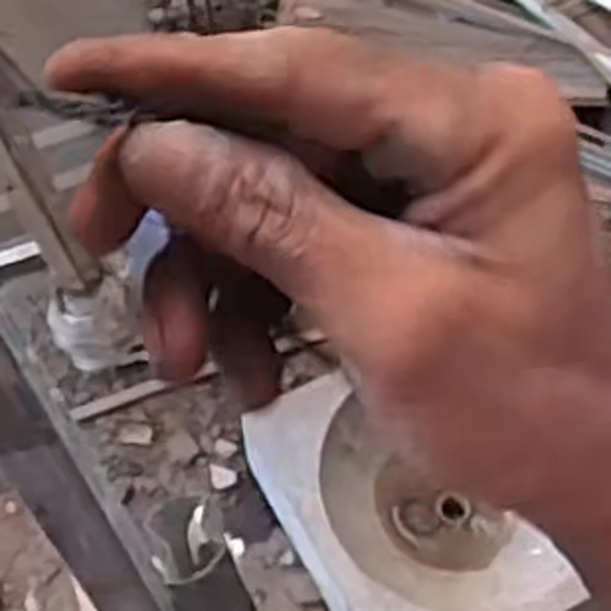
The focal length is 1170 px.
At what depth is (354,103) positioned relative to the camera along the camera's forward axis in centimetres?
22.7

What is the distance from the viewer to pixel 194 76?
0.743 ft

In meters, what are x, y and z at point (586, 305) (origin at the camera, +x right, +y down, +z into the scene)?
(0.056, 0.000, 0.234)

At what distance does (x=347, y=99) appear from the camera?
8.92 inches

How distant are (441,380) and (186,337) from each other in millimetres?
56

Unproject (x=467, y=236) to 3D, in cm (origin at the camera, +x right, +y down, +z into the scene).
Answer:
(3.3, -1.4, 23.6)

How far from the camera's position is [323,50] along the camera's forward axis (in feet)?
0.749

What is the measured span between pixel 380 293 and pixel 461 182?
0.030 meters

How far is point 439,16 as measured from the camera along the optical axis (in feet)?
5.246

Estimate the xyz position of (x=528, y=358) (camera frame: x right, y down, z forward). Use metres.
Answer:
(0.044, 0.010, 0.230)

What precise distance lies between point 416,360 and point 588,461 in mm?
44

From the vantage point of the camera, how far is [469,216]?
0.234 m

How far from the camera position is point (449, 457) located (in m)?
0.236

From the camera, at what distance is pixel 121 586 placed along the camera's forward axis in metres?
0.492

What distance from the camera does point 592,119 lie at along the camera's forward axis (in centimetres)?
147.4

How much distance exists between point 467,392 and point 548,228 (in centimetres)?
3.7

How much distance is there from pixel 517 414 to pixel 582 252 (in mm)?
35
